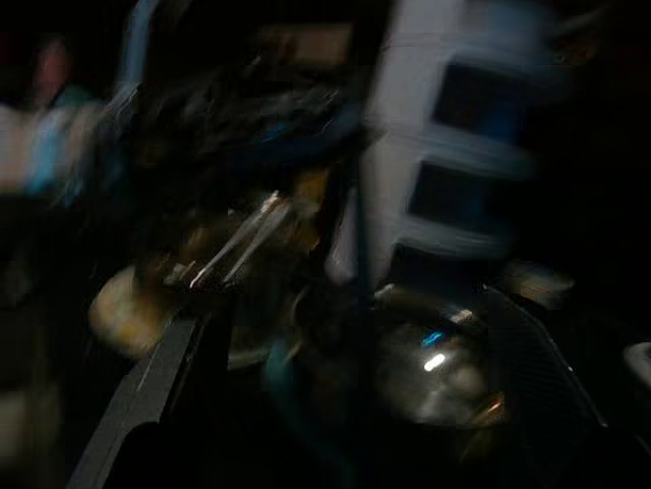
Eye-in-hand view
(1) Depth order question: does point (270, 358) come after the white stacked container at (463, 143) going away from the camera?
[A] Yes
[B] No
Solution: B
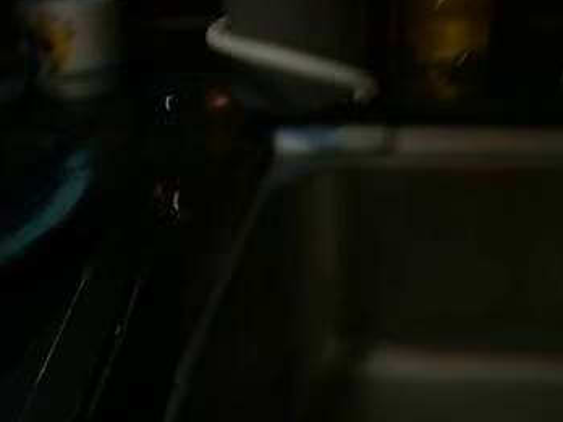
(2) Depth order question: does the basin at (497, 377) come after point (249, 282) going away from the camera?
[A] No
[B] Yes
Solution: B
